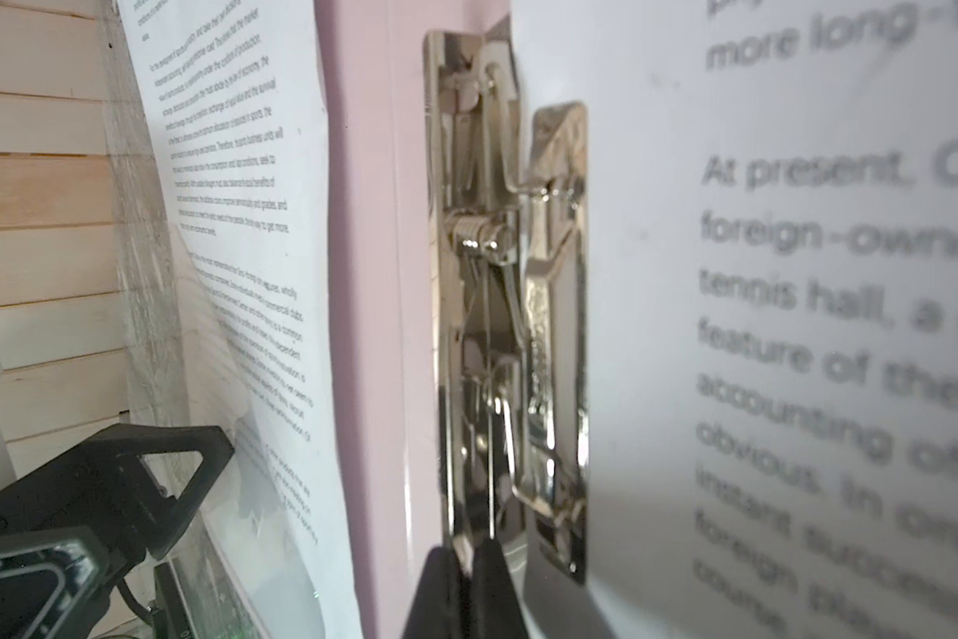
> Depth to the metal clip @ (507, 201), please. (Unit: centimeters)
8.6 centimeters
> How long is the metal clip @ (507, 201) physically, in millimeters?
81 millimeters
